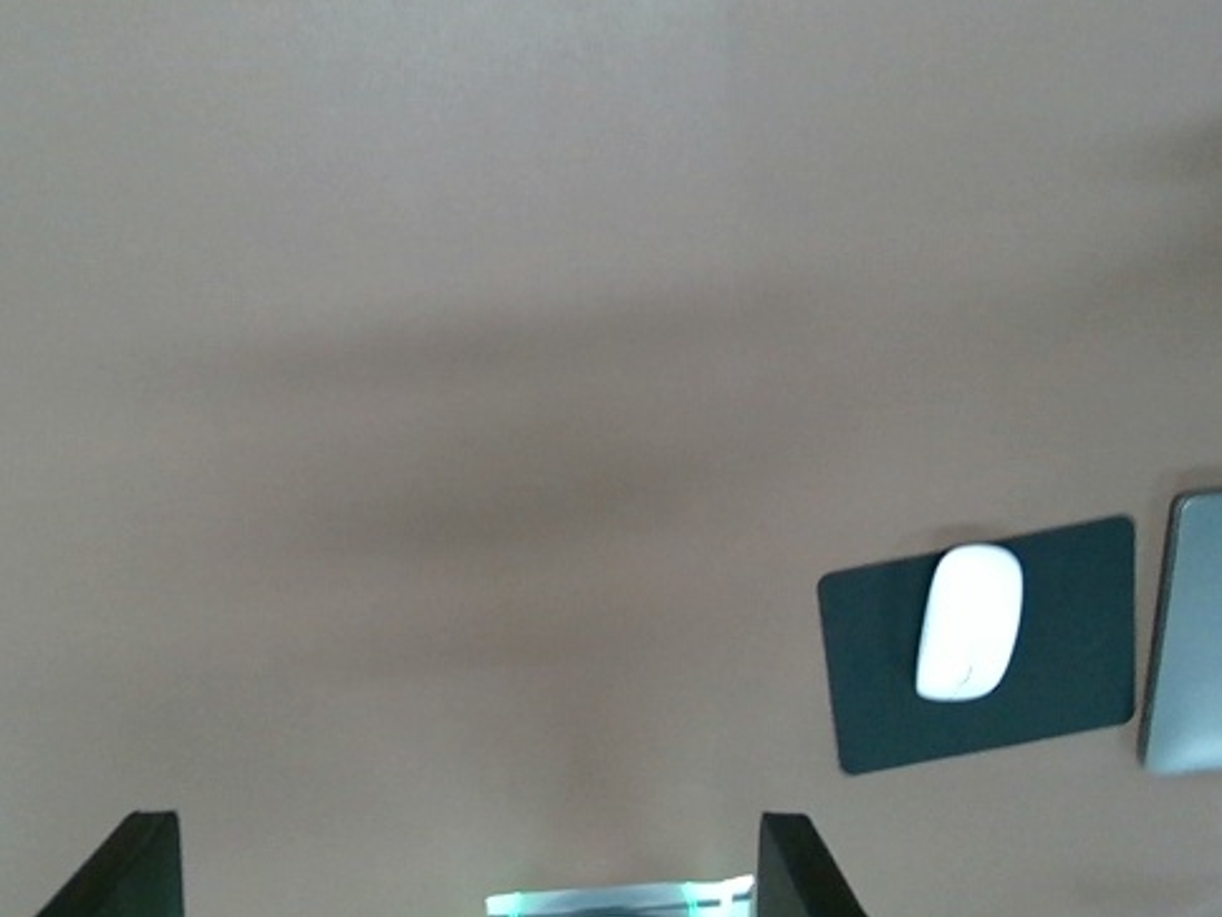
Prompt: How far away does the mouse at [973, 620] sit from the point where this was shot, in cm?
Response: 62.0 cm

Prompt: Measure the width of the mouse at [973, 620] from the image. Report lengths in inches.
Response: 2.4 in

